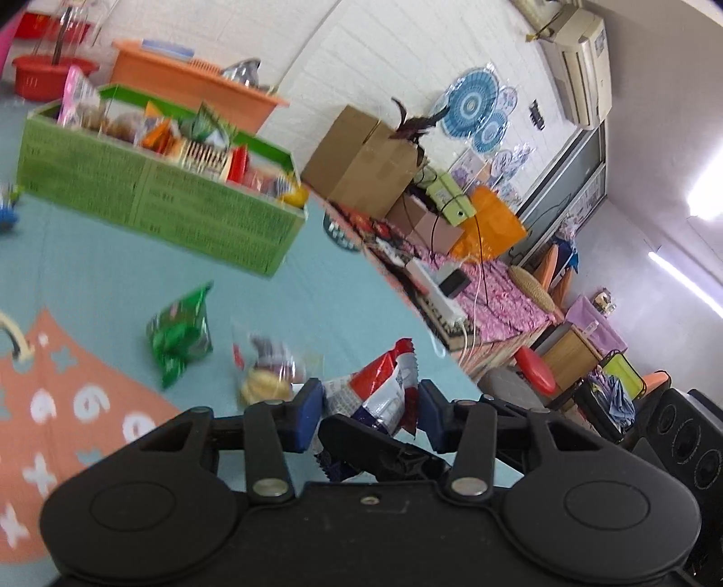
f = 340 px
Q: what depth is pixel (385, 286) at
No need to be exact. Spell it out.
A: Forty-three centimetres
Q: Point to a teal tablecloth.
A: (113, 289)
